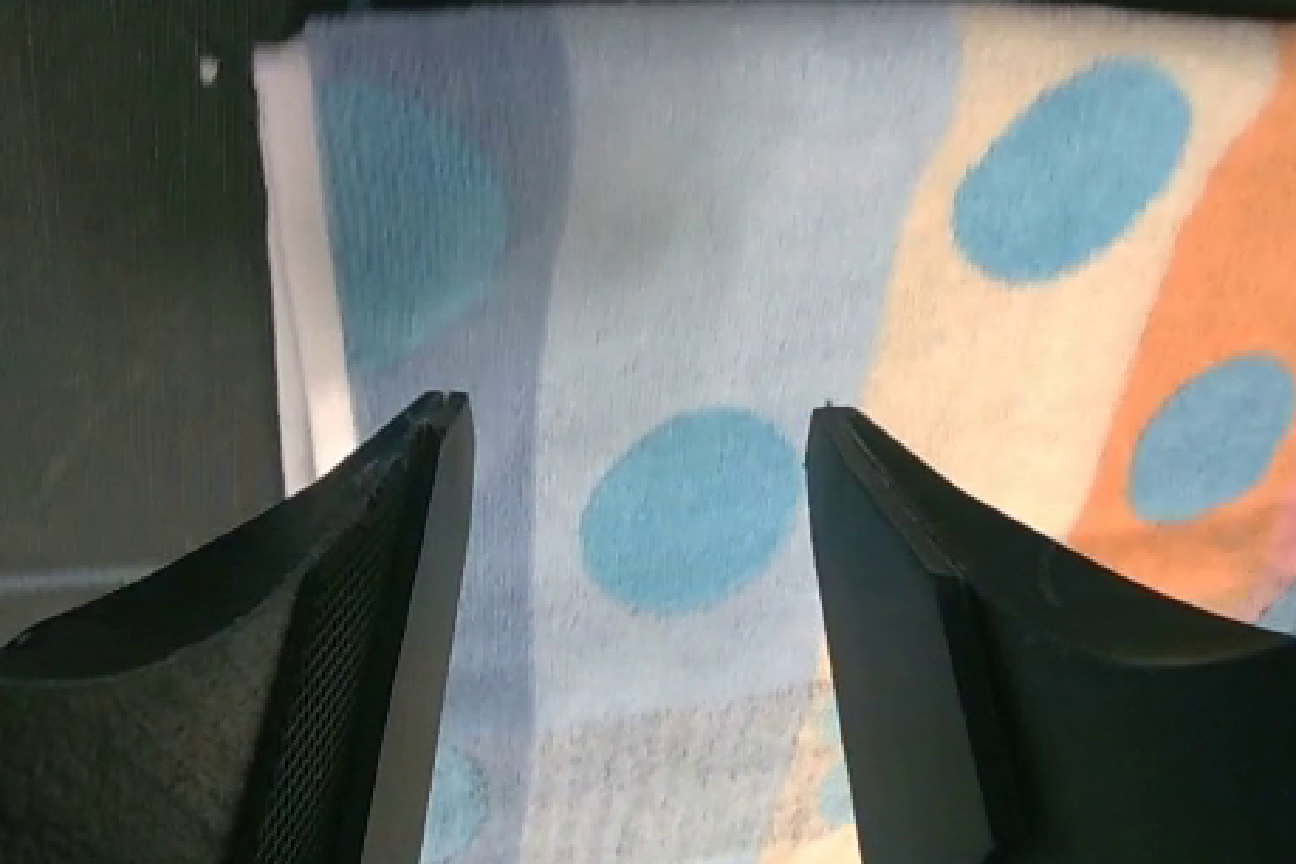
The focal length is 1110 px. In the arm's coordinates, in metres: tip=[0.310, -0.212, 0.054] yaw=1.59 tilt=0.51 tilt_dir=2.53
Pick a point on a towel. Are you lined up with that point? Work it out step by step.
Towel: at (1184, 283)
Spot straight below the gripper: (575, 313)
Error right in the picture ≈ 0.122 m
Error up in the picture ≈ -0.012 m, after correcting for the viewing angle (in raw pixels, the point is above the landing spot)
Picture right, in the arm's axes = (cos(yaw), sin(yaw)) = (cos(1.59), sin(1.59)) = (-0.019, 1.000)
Picture up, in the arm's axes = (-sin(yaw), cos(yaw)) = (-1.000, -0.019)
Move = error right × picture right + error up × picture up = 0.122 × (-0.019, 1.000) + (-0.012) × (-1.000, -0.019) = (0.010, 0.122) m
Target = tip + move = (0.310, -0.212) + (0.010, 0.122) = (0.320, -0.090) m
Distance to move = √(0.010² + 0.122²) = 0.122 m
Lined up (within 0.02 m)? 0.122 ≥ 0.02, so no
